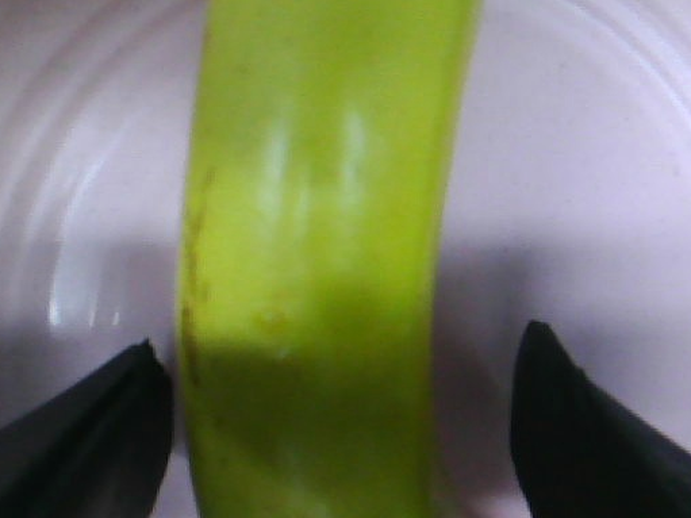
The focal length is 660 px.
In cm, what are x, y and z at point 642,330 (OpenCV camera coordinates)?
(6.3, 1.5, 14.1)

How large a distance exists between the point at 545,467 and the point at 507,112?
6.7 cm

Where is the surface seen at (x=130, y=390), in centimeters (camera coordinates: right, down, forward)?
(-3.2, 2.0, 10.0)

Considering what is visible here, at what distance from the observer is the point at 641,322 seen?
140 millimetres

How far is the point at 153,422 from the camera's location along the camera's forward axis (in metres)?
0.109

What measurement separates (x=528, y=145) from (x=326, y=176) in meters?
0.066

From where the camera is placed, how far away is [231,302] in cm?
8.6

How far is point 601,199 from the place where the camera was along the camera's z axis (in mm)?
136

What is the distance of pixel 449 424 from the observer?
13.8cm

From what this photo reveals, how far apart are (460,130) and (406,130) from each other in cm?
5.2

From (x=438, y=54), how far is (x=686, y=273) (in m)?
0.088

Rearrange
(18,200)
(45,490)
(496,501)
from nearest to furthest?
(45,490) → (18,200) → (496,501)

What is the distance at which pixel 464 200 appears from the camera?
133 millimetres

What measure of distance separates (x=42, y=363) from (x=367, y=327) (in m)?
0.069

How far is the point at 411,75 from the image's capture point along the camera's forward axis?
81 mm

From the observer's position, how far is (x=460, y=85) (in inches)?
3.40

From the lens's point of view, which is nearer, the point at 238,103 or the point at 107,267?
the point at 238,103

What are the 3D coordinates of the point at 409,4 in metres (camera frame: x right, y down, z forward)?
(0.008, -0.030, 0.079)

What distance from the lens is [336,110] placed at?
80 mm

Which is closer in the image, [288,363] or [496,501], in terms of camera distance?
[288,363]

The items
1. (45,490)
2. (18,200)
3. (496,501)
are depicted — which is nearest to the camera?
(45,490)

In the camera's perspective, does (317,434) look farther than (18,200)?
No

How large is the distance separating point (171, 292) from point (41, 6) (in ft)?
0.172
